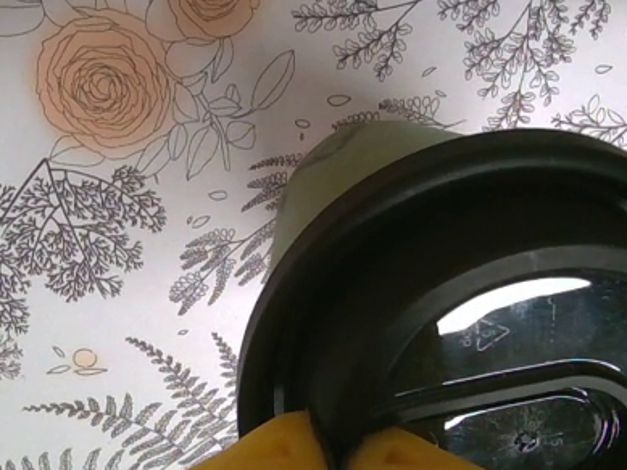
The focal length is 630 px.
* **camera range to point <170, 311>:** 21 centimeters
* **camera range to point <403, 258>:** 9 centimeters
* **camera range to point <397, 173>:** 9 centimeters
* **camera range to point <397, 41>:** 19 centimeters
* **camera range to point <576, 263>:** 8 centimeters
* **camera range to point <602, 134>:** 21 centimeters
